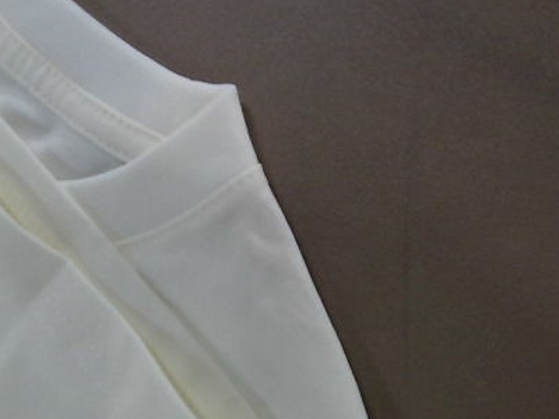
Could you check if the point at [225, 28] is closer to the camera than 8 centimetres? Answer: no
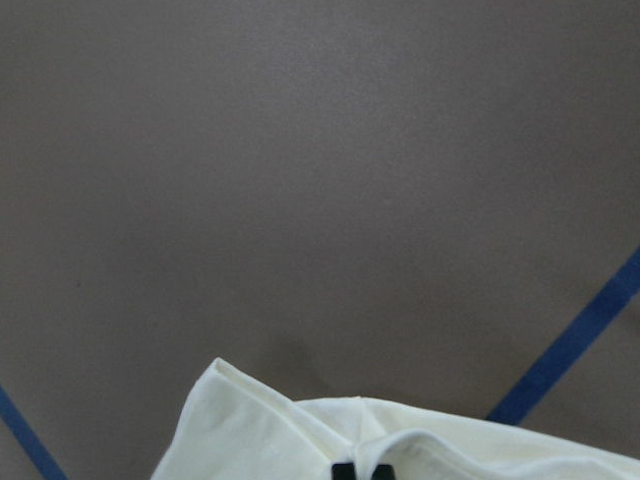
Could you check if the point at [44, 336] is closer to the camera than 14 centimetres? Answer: no
